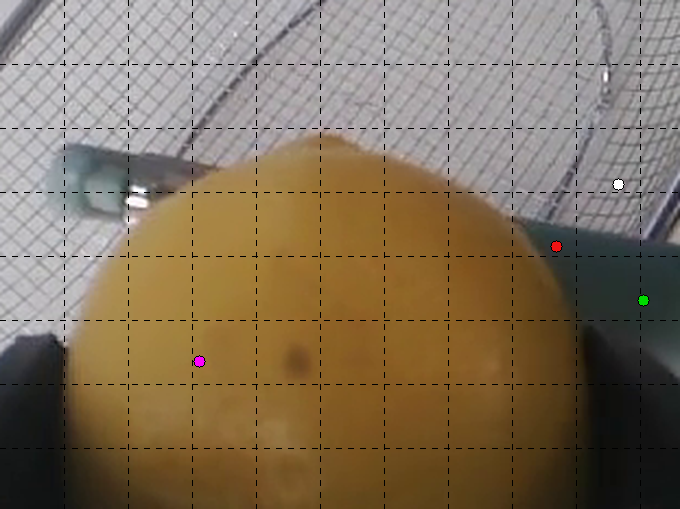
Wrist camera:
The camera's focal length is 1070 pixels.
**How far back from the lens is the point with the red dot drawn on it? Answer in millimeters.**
The point with the red dot drawn on it sits 147mm from the camera.

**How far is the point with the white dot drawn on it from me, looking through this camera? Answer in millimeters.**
Seen from the camera, the point with the white dot drawn on it lies at a depth of 322mm.

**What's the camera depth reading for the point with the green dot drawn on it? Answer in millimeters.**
From where the picture was taken, the point with the green dot drawn on it is about 143mm away.

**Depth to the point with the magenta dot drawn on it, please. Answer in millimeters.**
The z-distance from the camera to the point with the magenta dot drawn on it is 96mm.

